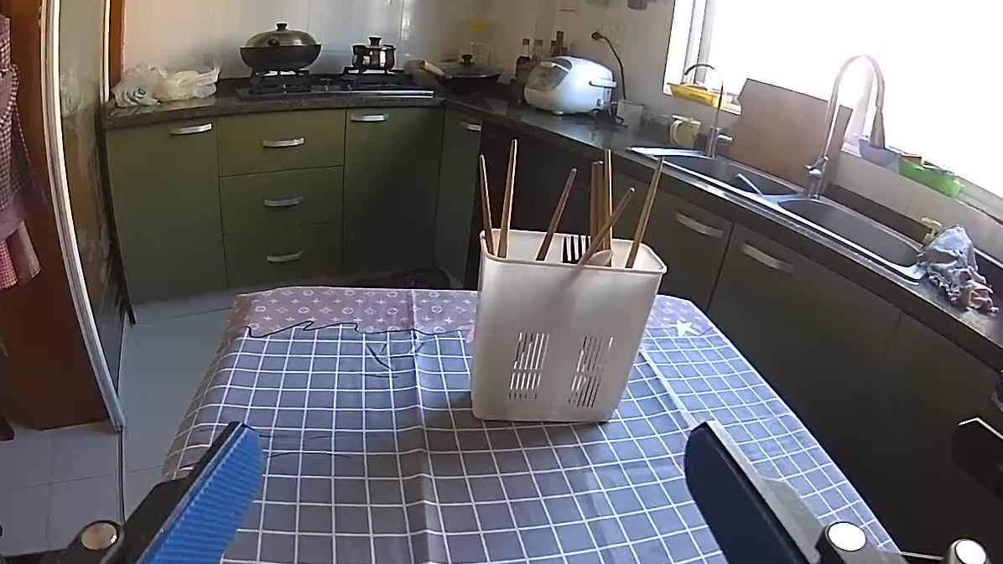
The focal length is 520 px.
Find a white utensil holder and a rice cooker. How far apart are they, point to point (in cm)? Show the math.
White utensil holder: pixel (558, 336), depth ~ 40.3 cm
Rice cooker: pixel (567, 86), depth ~ 169.5 cm
Offset across the image ~ 78.3 cm
Depth offset = 169.5 - 40.3 = 129.2 cm
Total distance = sqrt(offset across the image**2 + depth offset**2) = sqrt(78.3**2 + 129.2**2) = 151.1 cm
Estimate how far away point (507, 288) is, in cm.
38.1
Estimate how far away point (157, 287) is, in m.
1.659
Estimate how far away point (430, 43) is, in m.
2.306
